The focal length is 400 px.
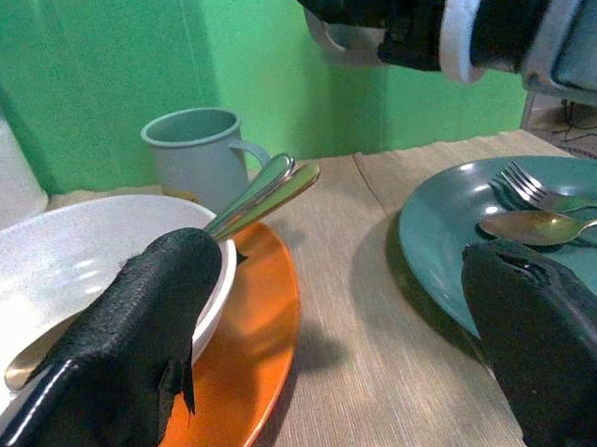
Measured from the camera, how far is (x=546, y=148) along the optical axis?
16.16 inches

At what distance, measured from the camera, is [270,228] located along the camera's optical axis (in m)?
0.30

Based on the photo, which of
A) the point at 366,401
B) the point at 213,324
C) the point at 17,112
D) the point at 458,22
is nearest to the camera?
the point at 458,22

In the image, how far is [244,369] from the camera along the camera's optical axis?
213 mm

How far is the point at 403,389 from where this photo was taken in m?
0.20

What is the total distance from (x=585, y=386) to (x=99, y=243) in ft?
0.84

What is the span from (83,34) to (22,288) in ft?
0.76

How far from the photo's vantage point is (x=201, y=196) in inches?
12.91

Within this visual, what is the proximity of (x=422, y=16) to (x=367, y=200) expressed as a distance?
0.21 meters

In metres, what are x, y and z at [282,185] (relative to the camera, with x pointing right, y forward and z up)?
(-0.008, 0.210, 0.020)

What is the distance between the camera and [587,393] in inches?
2.34

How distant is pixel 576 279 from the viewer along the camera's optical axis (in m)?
0.07

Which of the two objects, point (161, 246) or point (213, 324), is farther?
point (213, 324)

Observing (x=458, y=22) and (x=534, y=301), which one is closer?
(x=534, y=301)

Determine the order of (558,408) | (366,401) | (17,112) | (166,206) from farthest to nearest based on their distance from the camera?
(17,112) → (166,206) → (366,401) → (558,408)

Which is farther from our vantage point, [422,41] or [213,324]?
[213,324]

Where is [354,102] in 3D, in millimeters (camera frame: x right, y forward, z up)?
(58, 409, 125)

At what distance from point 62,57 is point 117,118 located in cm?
6.5

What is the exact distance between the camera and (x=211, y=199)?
13.08 inches

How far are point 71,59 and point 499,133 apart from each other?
17.57 inches

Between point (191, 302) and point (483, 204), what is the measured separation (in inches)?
11.64

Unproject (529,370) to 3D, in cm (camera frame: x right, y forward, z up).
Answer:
(4.3, 7.2, -2.7)

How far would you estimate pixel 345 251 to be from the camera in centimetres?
29.6
